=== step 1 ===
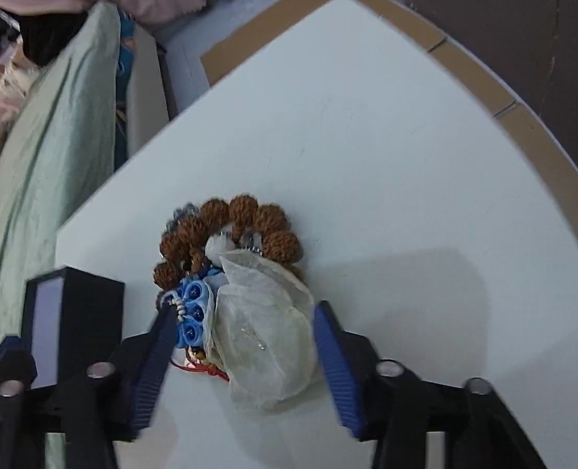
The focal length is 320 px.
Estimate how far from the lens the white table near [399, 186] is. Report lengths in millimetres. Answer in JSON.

{"value_mm": 159}

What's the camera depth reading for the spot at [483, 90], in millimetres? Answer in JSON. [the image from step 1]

{"value_mm": 578}

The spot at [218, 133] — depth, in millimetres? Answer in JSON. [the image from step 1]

{"value_mm": 242}

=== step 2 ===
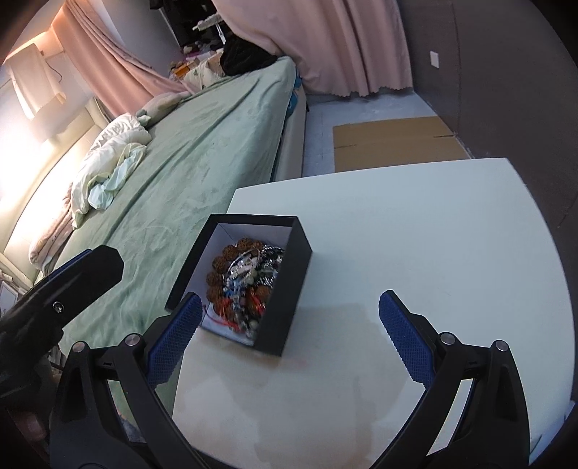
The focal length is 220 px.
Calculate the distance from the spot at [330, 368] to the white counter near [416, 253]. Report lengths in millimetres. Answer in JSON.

{"value_mm": 137}

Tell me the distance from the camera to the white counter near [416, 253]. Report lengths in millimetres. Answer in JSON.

{"value_mm": 196}

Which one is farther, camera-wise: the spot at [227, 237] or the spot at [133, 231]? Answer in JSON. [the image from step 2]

{"value": "spot at [133, 231]"}

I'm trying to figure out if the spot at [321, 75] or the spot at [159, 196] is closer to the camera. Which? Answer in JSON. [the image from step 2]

{"value": "spot at [159, 196]"}

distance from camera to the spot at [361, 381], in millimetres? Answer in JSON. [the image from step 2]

{"value_mm": 147}

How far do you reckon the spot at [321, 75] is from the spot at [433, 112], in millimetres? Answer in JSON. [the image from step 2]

{"value_mm": 817}

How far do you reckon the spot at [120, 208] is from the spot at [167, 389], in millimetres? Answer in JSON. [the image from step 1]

{"value_mm": 184}

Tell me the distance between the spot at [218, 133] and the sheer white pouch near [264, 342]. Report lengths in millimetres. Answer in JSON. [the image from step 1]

{"value_mm": 170}

